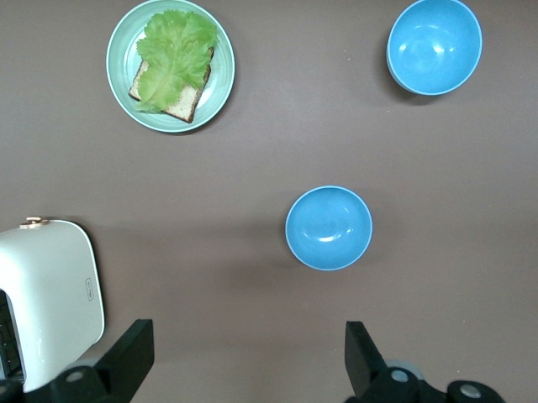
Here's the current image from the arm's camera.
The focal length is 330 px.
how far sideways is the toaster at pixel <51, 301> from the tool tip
Left: 29.1 centimetres.
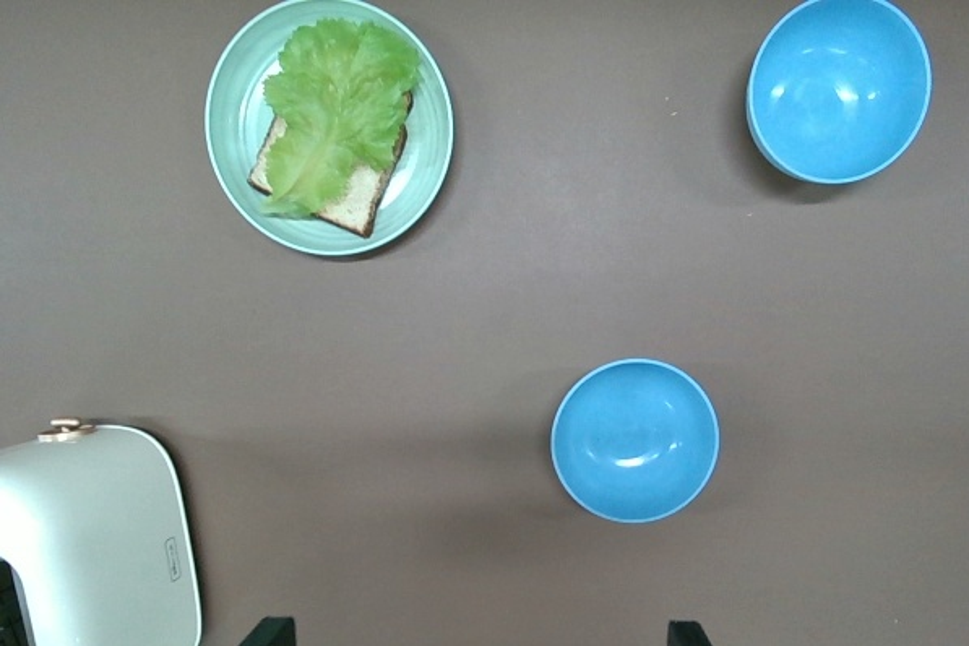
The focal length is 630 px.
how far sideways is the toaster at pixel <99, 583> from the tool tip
Left: 29.1 centimetres.
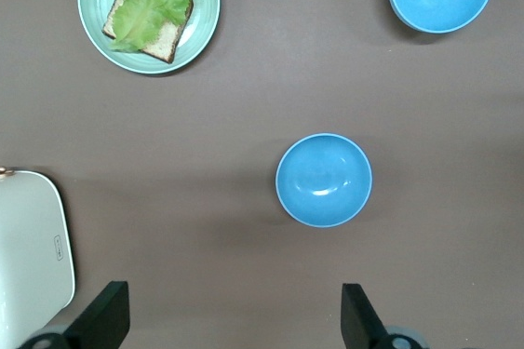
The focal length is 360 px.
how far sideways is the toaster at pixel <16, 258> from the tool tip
Left: 29.1 centimetres.
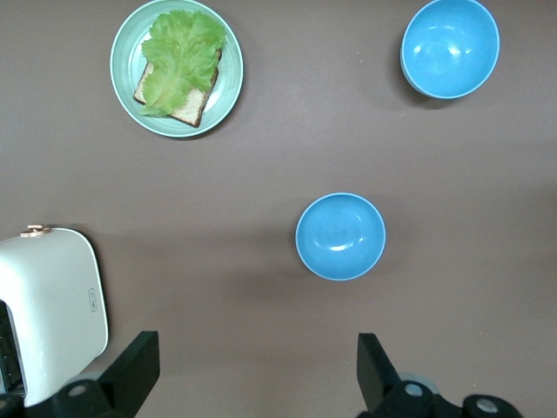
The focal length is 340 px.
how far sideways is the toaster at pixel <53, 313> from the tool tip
Left: 29.1 centimetres.
